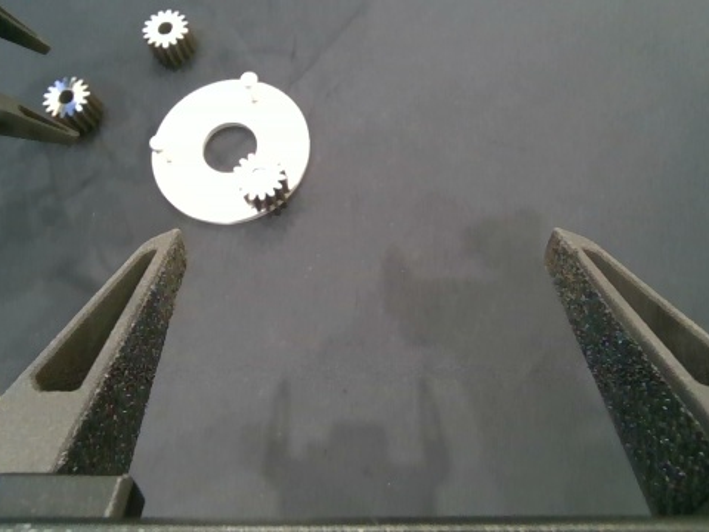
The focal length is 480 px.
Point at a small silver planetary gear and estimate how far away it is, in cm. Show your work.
Position in the image: (169, 36)
Edge pixels: (152, 49), (187, 27)
Apparent size = √((187 − 152)² + (49 − 27)²) = 41 px
Physical size ≈ 3.8 cm
Distance = focal length × physical size ÷ apparent size = 480 × 3.8 ÷ 41 = 44.5 cm
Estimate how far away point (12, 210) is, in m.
0.430
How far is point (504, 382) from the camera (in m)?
0.350
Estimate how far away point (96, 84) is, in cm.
45.9
